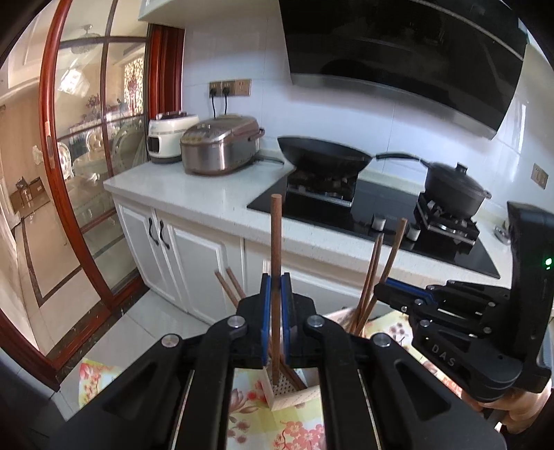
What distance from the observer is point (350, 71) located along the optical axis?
584mm

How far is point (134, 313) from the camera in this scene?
41.01 inches

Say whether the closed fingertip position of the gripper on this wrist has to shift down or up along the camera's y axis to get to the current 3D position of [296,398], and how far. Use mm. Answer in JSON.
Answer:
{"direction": "down", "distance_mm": 163}

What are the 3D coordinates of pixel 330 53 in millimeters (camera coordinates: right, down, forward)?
(194, -617, 547)

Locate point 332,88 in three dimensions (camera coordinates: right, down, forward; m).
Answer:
(0.228, -0.558, 0.699)

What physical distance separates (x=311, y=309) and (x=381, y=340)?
0.114ft

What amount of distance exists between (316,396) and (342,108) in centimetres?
95.9

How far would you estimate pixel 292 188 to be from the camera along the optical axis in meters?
0.655

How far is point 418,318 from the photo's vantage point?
116 millimetres

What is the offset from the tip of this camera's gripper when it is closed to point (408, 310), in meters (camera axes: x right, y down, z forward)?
(0.101, 0.028, 0.001)

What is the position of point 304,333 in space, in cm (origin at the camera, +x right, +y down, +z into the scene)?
(1.1, 4.1, 7.5)

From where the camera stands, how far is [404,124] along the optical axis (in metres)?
0.699

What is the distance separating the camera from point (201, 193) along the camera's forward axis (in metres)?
0.641

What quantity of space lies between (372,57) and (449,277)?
71.3cm

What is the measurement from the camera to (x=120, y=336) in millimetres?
886

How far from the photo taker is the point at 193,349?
6.2cm

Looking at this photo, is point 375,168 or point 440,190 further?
point 375,168

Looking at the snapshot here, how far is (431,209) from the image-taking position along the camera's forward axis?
0.527m

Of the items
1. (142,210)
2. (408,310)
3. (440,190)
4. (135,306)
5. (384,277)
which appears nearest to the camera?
(408,310)

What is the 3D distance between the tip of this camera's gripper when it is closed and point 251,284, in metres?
0.542

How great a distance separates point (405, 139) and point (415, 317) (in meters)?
0.879

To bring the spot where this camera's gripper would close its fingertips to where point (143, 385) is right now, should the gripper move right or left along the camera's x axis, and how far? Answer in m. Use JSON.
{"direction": "left", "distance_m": 0.040}

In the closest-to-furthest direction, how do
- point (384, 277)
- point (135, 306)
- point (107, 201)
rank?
point (384, 277), point (107, 201), point (135, 306)

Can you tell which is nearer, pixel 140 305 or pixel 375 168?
pixel 375 168

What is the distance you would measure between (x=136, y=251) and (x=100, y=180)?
443 mm

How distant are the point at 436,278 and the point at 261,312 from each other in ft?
1.518

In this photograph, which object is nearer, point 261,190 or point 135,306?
point 261,190
